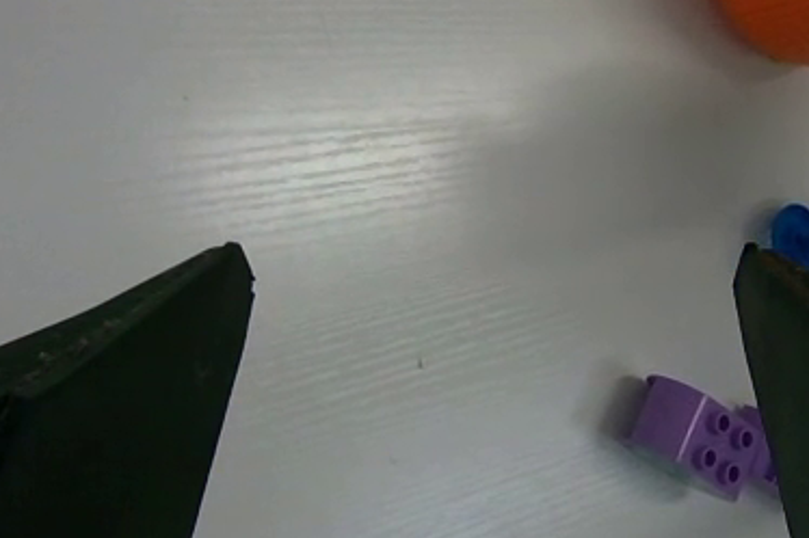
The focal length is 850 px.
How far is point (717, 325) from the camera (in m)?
0.419
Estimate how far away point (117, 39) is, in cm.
28.6
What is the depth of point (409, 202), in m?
0.338
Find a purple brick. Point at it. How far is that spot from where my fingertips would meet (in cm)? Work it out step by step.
Where the fingertips would meet: pixel (488, 268), depth ~ 14.9 cm
Purple brick: pixel (684, 431), depth ~ 35.6 cm
Ahead = object depth - fingertip depth = 35.6 - 14.9 = 20.7 cm
Right of the fingertips ~ 7.3 cm
Down from the fingertips ~ 9.4 cm
Total distance = sqrt(ahead**2 + right**2 + down**2) = sqrt(20.7**2 + 7.3**2 + 9.4**2) = 23.9 cm
